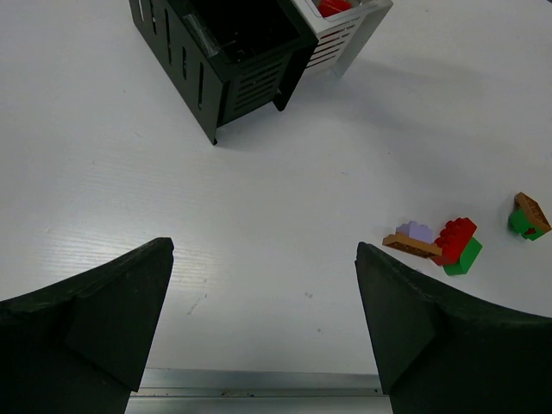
**If I tell the robot to shift its gripper leftward in the camera frame, will that help it reach the pale purple brick located at [415, 230]?**
no

**If the camera wanted to lean toward the pale purple brick located at [415, 230], which way would it lean, right or left?**
right

